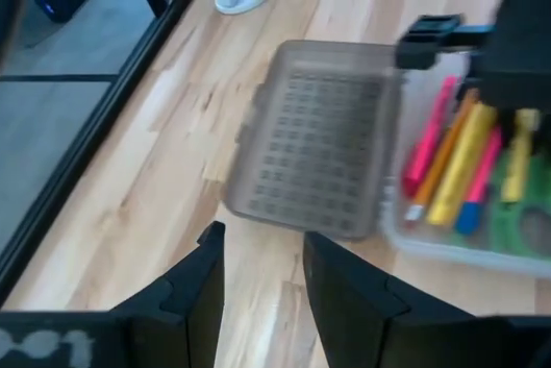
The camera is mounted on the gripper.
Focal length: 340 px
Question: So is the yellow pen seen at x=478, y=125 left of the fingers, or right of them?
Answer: right

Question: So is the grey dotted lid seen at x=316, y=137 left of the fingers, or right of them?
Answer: right

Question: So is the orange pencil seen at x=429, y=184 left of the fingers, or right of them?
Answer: right

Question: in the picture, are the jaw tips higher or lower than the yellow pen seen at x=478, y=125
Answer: lower

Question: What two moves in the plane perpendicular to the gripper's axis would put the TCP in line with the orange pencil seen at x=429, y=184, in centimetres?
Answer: right 15.4 centimetres, down 3.7 centimetres

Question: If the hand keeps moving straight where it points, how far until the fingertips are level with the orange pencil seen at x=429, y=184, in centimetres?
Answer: 17.6 centimetres

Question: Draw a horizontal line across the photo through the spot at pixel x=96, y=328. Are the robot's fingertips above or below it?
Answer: above

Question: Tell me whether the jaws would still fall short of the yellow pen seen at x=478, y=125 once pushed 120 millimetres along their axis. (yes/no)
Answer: yes

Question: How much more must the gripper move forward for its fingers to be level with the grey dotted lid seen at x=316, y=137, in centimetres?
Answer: 25.6 centimetres

